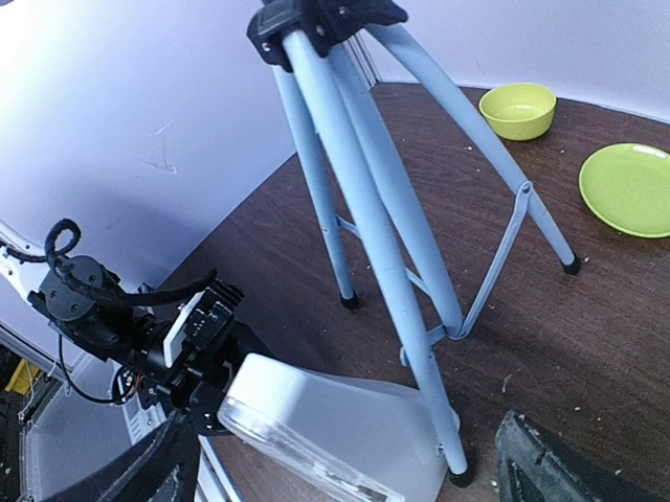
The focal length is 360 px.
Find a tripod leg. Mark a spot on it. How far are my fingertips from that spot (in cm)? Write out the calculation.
Where the fingertips would meet: at (345, 439), depth ≈ 9.2 cm
Tripod leg: at (315, 77), depth ≈ 11.5 cm
Ahead = object depth - fingertip depth = 11.5 - 9.2 = 2.3 cm
Right of the fingertips ≈ -1.0 cm
Down from the fingertips ≈ -11.5 cm
Distance = sqrt(ahead^2 + right^2 + down^2) = sqrt(2.3^2 + (-1.0)^2 + (-11.5)^2) = 11.8 cm
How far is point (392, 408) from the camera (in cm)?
18.1
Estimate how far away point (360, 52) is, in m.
0.777
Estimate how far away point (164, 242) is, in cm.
67.8
